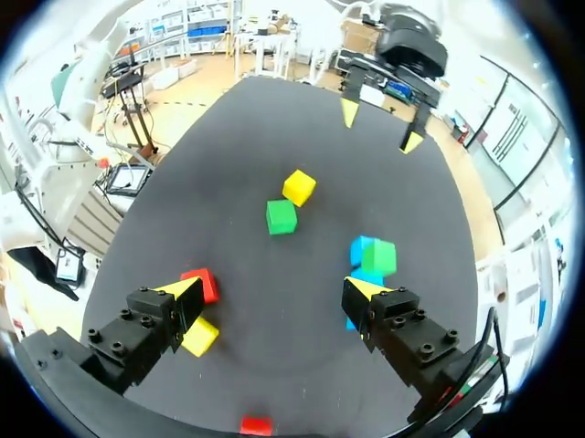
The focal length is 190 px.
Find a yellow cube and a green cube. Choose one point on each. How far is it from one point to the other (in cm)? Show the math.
Yellow cube: at (299, 184), depth ≈ 24.4 cm
Green cube: at (281, 214), depth ≈ 21.8 cm
Difference across the image ≈ 4.5 cm
Depth difference = 24.4 − 21.8 = 2.6 cm
Distance = √(difference across the image² + depth difference²) = √(4.5² + 2.6²) = 5.2 cm
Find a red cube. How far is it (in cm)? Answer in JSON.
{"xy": [210, 287], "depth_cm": 16.6}
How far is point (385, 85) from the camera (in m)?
2.524
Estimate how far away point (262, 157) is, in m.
0.303
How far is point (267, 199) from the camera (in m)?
0.262
